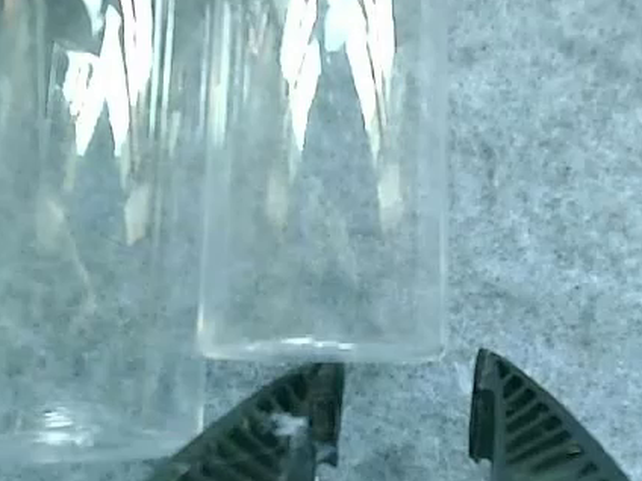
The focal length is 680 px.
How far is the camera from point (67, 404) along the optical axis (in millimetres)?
141

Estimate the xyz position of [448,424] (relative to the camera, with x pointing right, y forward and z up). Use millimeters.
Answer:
(25, 132, -36)

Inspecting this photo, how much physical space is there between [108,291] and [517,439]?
87mm

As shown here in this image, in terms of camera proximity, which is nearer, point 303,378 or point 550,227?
point 303,378

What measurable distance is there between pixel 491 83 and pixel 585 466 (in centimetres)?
8.2

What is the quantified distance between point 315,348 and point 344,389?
10 mm

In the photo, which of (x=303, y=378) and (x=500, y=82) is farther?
(x=500, y=82)

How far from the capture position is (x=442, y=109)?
142 millimetres

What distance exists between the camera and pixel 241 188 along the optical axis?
5.67 inches

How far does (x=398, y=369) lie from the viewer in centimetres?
13.5

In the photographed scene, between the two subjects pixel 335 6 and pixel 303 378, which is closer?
pixel 303 378

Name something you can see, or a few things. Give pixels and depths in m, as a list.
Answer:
- bottle (332,127): 0.144 m

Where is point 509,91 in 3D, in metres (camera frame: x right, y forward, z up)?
(0.040, 0.141, 0.032)

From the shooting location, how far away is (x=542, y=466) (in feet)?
0.298

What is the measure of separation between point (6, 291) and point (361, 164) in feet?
0.247

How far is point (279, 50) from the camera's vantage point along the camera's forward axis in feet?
0.484

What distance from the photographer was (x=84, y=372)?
14.1cm

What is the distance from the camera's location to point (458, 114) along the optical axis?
14.1cm
